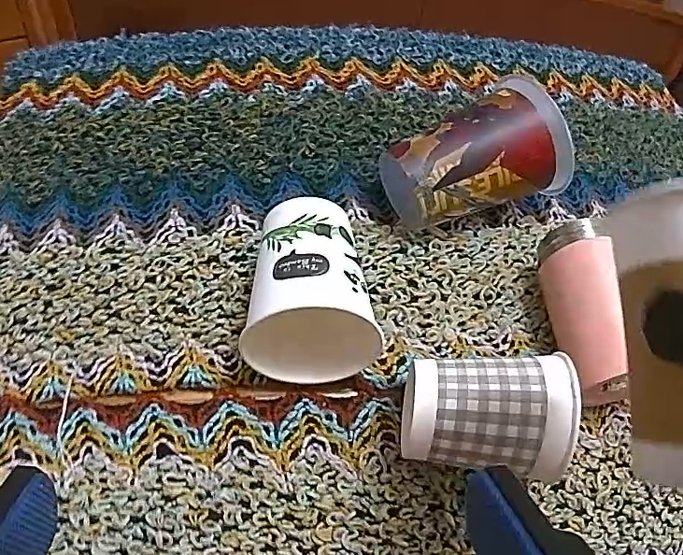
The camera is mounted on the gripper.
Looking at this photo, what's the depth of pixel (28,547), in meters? Close to 0.092 meters.
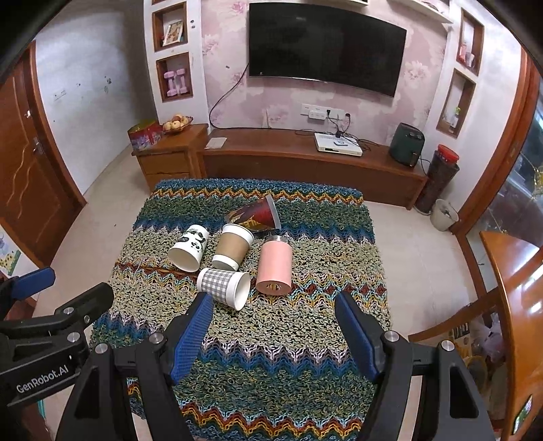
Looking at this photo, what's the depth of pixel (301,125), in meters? Close to 1.485 meters.
